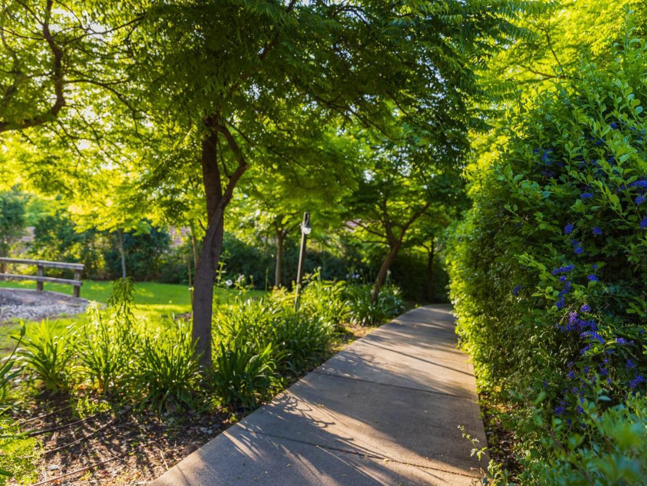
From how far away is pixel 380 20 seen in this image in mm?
3497

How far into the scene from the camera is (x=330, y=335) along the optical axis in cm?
766

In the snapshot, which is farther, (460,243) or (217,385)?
(460,243)

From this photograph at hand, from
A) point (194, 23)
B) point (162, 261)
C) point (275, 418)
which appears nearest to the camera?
point (194, 23)

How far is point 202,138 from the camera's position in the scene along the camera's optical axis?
4.66m

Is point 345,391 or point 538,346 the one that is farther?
point 345,391

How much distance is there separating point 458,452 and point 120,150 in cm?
553

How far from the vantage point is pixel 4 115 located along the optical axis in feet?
13.4

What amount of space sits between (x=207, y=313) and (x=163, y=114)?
2349 millimetres

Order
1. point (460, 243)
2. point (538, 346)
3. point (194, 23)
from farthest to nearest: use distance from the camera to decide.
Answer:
point (460, 243)
point (194, 23)
point (538, 346)

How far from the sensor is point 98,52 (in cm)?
455

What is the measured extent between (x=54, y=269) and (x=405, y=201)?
15.0m

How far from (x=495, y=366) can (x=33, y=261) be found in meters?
13.9

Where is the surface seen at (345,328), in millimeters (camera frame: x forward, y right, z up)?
(9595, 509, -1965)

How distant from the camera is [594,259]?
235cm

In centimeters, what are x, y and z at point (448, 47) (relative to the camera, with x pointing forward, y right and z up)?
(350, 104, 164)

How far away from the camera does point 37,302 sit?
10.9m

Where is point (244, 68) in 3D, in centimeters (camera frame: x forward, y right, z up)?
(326, -62, 137)

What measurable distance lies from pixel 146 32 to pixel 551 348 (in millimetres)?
4004

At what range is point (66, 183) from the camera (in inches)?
238

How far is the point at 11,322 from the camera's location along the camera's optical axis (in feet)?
28.1

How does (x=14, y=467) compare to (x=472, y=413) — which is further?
(x=472, y=413)

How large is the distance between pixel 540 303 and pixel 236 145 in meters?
3.79
